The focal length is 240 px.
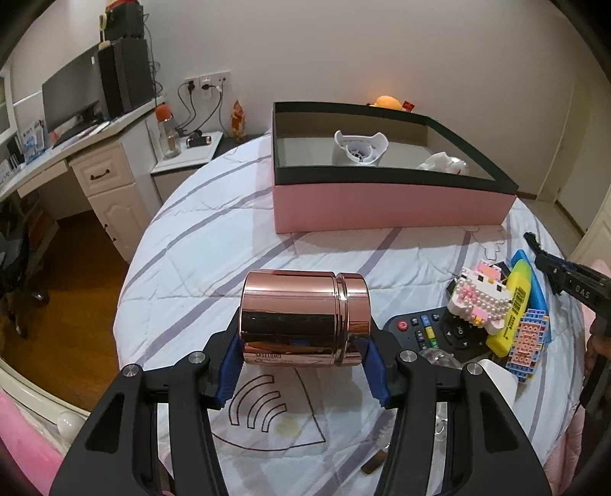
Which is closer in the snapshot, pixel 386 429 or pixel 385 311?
pixel 386 429

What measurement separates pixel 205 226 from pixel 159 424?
0.530ft

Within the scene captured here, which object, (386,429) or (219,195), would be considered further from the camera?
(219,195)

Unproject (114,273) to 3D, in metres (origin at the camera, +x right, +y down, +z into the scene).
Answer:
(-1.015, 0.124, 0.995)

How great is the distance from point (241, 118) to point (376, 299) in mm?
1173

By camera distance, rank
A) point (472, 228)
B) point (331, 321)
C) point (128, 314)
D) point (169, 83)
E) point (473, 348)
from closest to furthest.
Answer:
point (331, 321), point (473, 348), point (128, 314), point (472, 228), point (169, 83)

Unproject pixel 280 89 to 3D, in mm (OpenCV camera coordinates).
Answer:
(-103, -851, 1026)

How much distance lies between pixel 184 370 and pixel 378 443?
103 mm

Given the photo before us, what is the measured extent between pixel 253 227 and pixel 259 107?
1177mm

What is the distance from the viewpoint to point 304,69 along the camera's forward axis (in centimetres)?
95.2

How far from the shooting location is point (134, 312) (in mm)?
135

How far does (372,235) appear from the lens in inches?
7.68

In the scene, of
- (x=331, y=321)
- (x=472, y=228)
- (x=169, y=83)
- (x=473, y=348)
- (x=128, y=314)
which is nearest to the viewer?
(x=331, y=321)

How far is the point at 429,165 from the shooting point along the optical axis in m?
0.224

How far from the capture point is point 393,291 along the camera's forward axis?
0.156 meters

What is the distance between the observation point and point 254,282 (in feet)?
0.323

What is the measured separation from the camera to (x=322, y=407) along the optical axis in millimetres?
103

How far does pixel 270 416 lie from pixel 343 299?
0.241 feet

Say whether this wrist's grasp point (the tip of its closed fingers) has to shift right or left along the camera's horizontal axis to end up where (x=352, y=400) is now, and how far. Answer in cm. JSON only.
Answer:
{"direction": "right", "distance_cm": 2.8}

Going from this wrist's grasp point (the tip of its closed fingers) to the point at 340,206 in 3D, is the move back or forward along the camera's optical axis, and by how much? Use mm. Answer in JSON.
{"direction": "forward", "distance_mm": 51}

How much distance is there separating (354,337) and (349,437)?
2.39 inches

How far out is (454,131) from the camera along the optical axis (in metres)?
1.265

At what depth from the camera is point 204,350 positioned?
0.266ft

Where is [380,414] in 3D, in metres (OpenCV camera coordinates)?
(0.043, 0.088, 0.099)

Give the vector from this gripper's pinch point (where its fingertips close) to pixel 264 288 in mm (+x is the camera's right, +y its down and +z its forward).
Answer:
(-14, -19, -34)

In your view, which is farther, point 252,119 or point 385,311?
point 252,119

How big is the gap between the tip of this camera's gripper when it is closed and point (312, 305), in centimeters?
4.0
